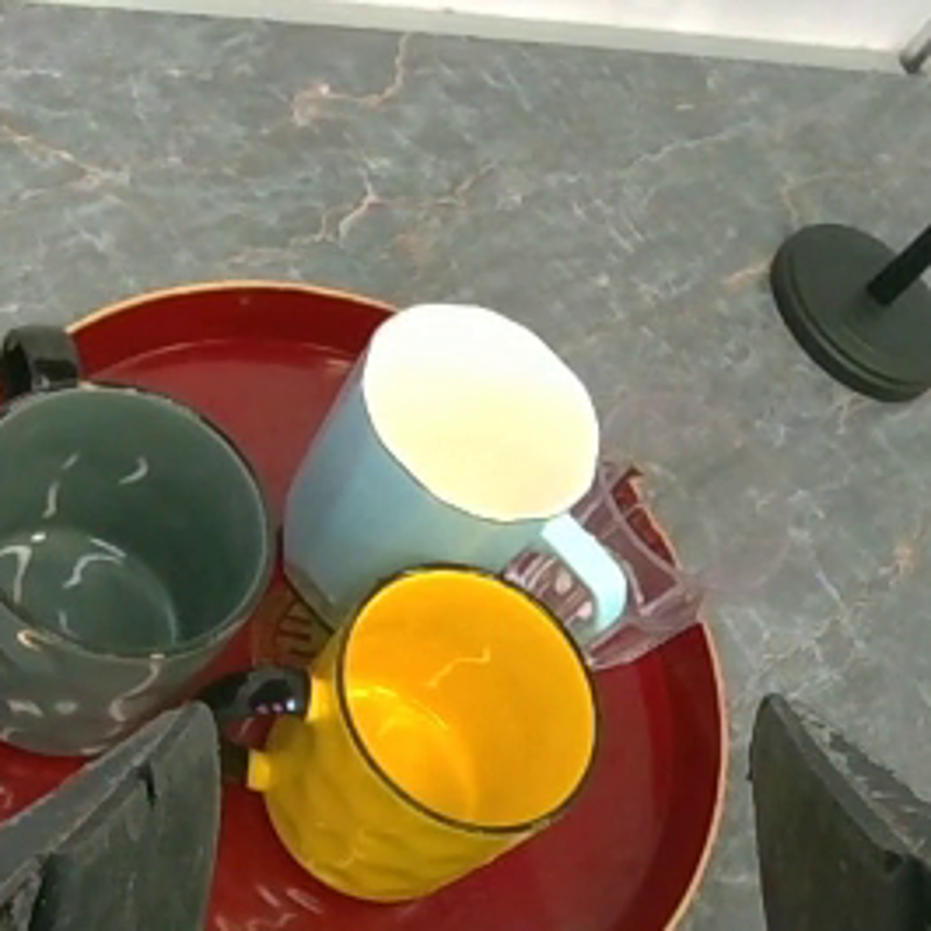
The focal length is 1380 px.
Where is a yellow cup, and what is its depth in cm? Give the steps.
Position in the image: (435, 733)
Endpoints: (274, 821), (570, 640)
Span in pixels = sqrt((570 - 274)^2 + (821 - 640)^2) = 347 px
True span: about 11.0 cm
Depth = focal length * true span / span in pixels = 1380 * 11.0 / 347 = 43.7 cm
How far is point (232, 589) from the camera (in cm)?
40.6
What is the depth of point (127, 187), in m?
0.565
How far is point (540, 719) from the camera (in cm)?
44.5
